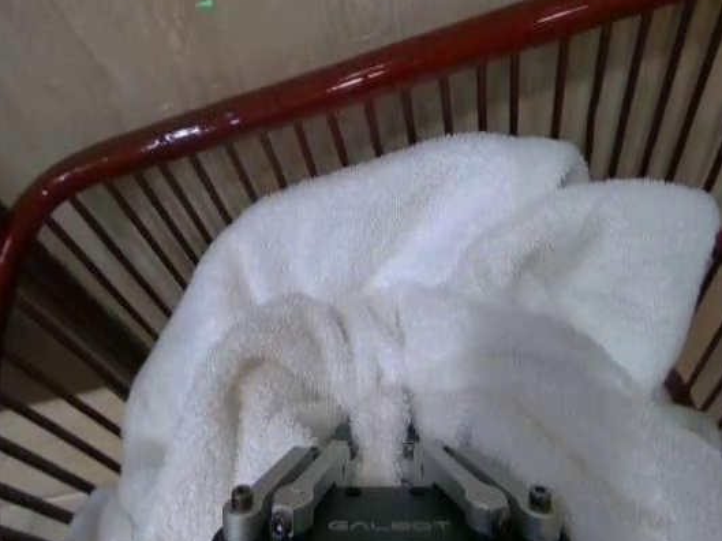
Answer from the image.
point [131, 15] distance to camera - 228 millimetres
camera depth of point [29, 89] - 247 millimetres
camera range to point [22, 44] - 234 millimetres
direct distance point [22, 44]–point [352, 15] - 176 millimetres
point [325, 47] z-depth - 243 millimetres
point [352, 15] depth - 235 millimetres
